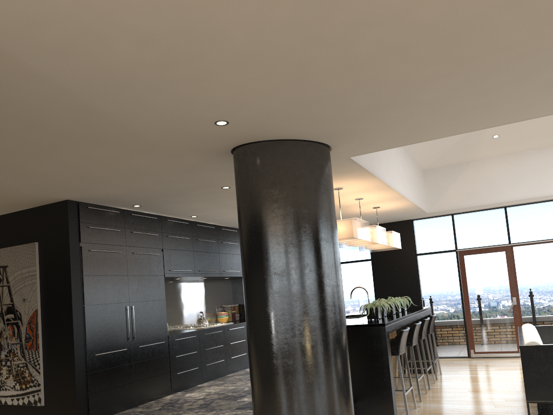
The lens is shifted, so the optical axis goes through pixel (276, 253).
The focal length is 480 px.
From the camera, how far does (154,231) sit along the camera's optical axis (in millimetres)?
6635

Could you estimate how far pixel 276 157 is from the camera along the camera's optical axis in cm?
393

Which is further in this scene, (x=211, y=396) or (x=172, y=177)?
(x=211, y=396)

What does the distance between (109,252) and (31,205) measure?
1.02 m

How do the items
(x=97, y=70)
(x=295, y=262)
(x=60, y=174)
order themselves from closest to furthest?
(x=97, y=70), (x=295, y=262), (x=60, y=174)

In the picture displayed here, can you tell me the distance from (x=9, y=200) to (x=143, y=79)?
132 inches

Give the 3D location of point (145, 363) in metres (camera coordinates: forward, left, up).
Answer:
(6.17, 1.70, -1.43)

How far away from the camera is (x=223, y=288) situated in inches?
366

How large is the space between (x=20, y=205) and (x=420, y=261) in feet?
23.1

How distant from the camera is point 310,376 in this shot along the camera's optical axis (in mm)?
3794

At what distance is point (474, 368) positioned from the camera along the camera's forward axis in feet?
25.6

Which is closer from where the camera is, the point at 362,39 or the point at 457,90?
the point at 362,39

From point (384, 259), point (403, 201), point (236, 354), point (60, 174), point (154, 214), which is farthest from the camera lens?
point (384, 259)

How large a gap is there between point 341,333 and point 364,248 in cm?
363

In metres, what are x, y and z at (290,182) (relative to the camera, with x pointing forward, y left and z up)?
(3.92, -0.11, 0.58)

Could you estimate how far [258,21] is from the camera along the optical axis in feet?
7.30

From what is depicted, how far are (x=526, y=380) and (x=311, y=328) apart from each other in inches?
100

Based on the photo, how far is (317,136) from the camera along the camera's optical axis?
3956mm

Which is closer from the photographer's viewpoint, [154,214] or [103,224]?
[103,224]

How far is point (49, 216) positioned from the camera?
552 cm

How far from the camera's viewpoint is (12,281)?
18.7 ft

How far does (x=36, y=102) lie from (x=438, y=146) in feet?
21.3

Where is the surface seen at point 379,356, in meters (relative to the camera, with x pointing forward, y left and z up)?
(5.10, -1.10, -1.10)
